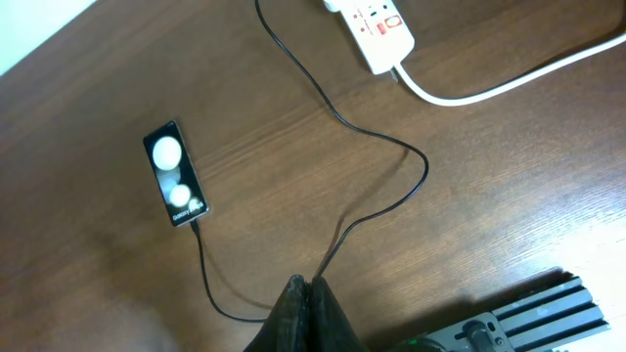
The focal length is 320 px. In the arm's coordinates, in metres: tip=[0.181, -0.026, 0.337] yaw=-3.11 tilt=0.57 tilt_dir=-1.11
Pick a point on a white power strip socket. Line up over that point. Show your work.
White power strip socket: at (375, 21)
Going straight down, the gripper lands at: (377, 222)
Gap right in the image ≈ 0.002 m
Gap up in the image ≈ 0.271 m
Image right, in the arm's axes = (cos(yaw), sin(yaw)) = (cos(-3.11), sin(-3.11)) = (-1.000, -0.032)
Image up, in the arm's axes = (-sin(yaw), cos(yaw)) = (0.032, -1.000)
Move = gap right * image right + gap up * image up = 0.002 * (-1.000, -0.032) + 0.271 * (0.032, -1.000) = (0.007, -0.271) m
New position = tip + move = (0.181, -0.026) + (0.007, -0.271) = (0.188, -0.297) m
Distance to move = sqrt(0.007^2 + (-0.271)^2) = 0.271 m
Lined up before the move (within 0.02 m)? 0.271 >= 0.02, so no
